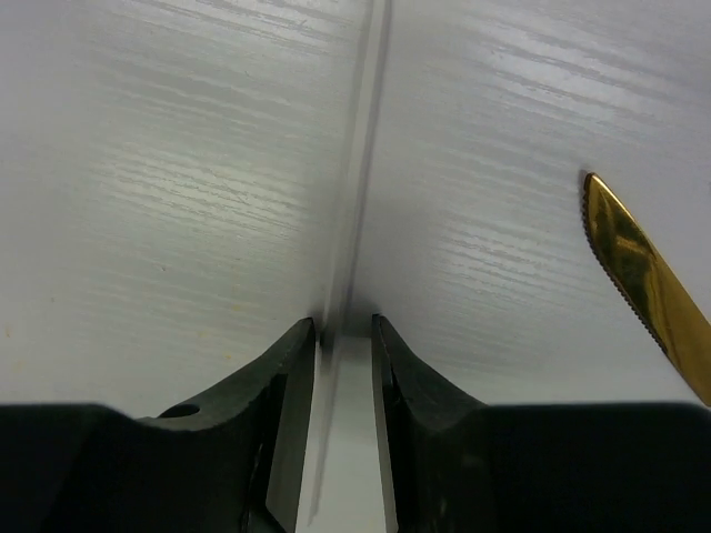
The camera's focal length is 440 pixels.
(1) How far off is the spot at pixel (650, 62) from whoever took this picture? I need it in inches.
Solution: 4.4 inches
(2) Can you measure the spot at pixel (218, 177) to the spot at pixel (316, 280)? I need it in inches.
Solution: 1.8 inches
(3) Of the spot at pixel (218, 177) and the spot at pixel (437, 352), which has the smaller depth?
Solution: the spot at pixel (218, 177)
(4) Report the point-to-point distance between the spot at pixel (504, 319) and the spot at pixel (650, 62). I need it in inches.
Solution: 3.3 inches
(5) Along the viewing direction, how far away is the spot at pixel (316, 280)? I need it in inches.
Solution: 5.8 inches
